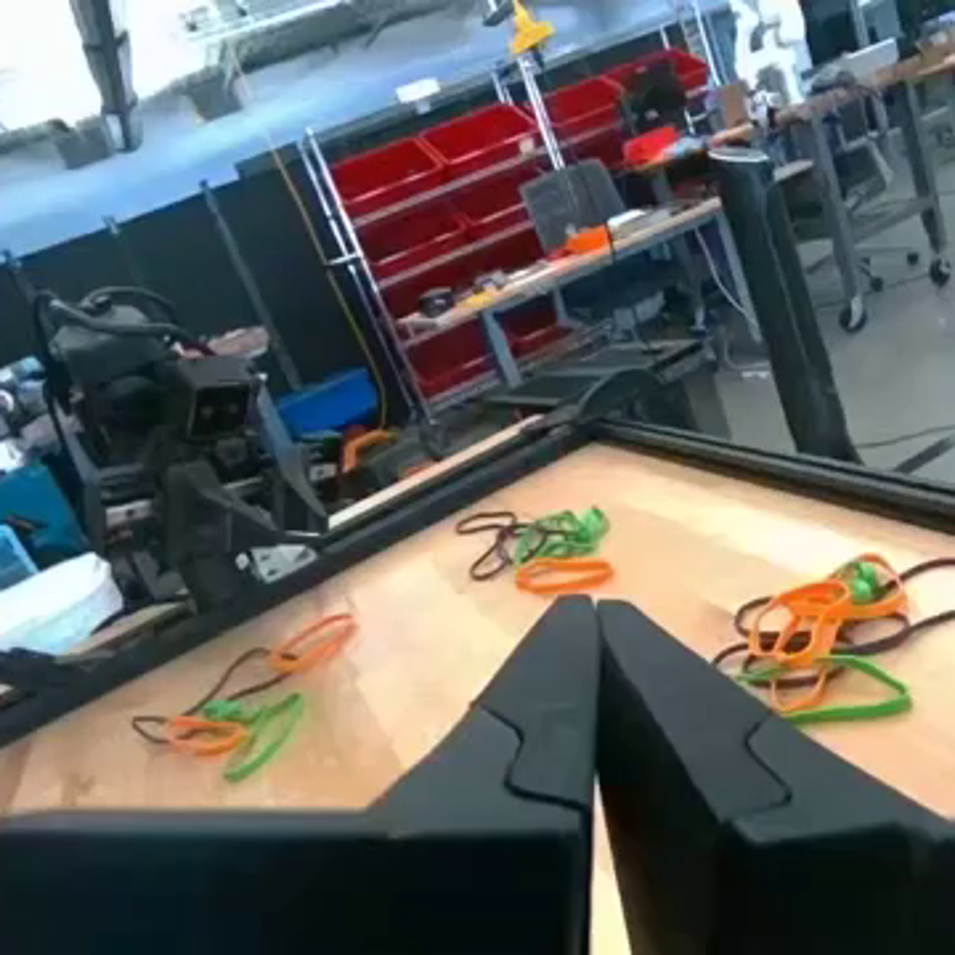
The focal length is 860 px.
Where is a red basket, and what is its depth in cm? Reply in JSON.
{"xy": [388, 173], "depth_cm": 378.2}
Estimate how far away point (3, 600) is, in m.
2.371
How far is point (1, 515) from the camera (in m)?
2.523
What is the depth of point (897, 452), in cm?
251.2
